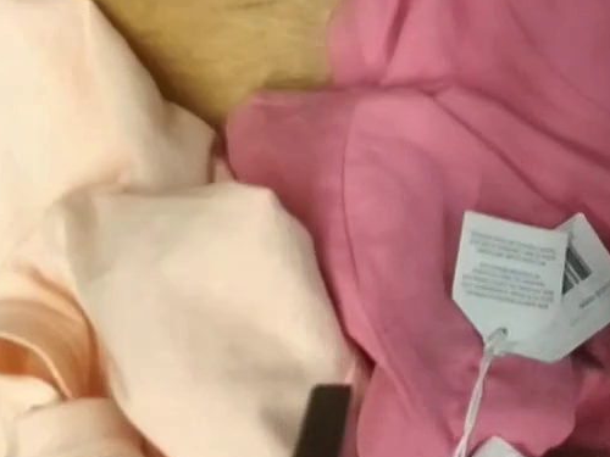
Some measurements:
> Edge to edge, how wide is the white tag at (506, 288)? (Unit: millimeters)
around 32 millimeters
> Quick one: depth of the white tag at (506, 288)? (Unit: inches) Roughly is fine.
around 10 inches
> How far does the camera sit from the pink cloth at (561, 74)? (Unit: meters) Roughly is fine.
around 0.27 meters
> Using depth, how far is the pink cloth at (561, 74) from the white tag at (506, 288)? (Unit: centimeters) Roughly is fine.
around 7 centimeters
